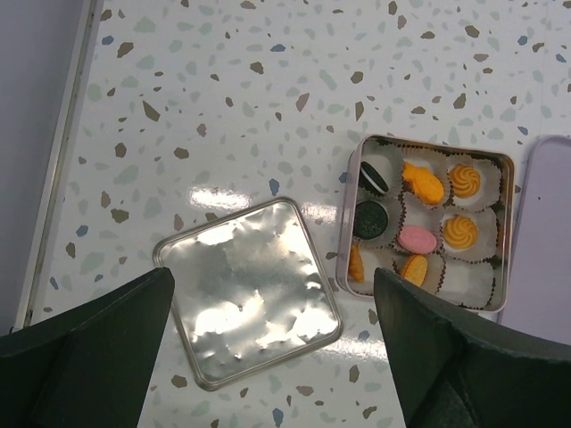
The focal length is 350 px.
Looking through the camera, the lilac tray seen at <536, 311> is about 42.9 centimetres away.
The square metal tin seen at <254, 307> measures 18.6 centimetres across.
The square metal tin seen at <254, 307> and the lilac tray seen at <536, 311> are 35.1 centimetres apart.
The distance between the lens and the square metal tin seen at <254, 307> is 41.7 centimetres.
